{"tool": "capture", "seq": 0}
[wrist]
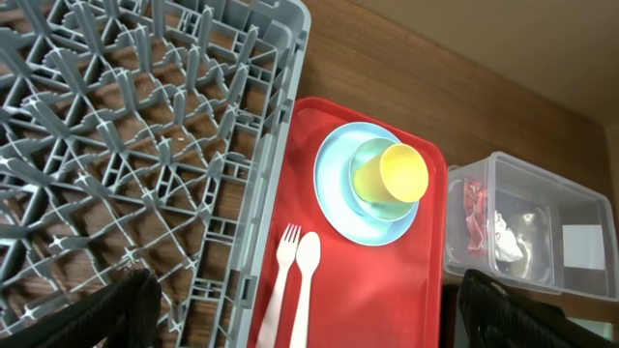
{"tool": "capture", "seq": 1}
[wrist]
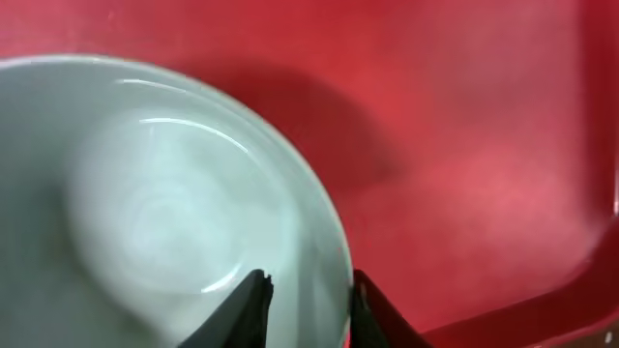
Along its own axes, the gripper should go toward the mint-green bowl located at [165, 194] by 53mm to the left and 14mm up.
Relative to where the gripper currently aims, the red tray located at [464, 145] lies 64mm to the right and 26mm up.
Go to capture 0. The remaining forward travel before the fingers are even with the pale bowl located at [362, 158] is 331mm.
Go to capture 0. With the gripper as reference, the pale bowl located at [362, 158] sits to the right.
